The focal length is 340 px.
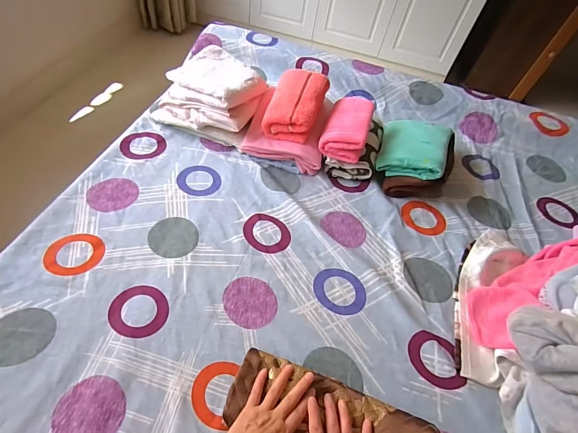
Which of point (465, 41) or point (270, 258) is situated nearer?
point (270, 258)

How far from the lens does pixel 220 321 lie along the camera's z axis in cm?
55.7

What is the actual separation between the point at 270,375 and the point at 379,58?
65.20 inches

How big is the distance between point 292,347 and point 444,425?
9.69 inches

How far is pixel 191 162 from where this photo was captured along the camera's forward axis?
76.6 cm

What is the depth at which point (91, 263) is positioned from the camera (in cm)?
58.7

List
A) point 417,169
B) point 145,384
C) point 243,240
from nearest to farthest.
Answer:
point 145,384
point 243,240
point 417,169

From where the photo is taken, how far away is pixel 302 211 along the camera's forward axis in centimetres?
71.0

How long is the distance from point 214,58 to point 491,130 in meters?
0.73

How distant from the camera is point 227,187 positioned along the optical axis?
735 mm

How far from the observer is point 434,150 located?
74.6 centimetres

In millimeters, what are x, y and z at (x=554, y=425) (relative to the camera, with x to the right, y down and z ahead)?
(344, 273, 461)

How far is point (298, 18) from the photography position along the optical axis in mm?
1714

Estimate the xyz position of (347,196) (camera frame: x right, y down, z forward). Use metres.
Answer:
(0.125, -0.042, 0.766)

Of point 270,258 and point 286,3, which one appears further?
point 286,3

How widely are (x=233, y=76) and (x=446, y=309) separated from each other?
2.133 feet

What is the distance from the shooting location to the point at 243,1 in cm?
172.1

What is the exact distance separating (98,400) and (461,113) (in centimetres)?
102.7

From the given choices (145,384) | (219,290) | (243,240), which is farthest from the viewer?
(243,240)

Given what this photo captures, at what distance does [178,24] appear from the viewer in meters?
1.77

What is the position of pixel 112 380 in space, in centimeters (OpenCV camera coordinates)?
(-25.8, 23.9, 47.7)

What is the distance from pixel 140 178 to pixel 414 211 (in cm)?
59.4
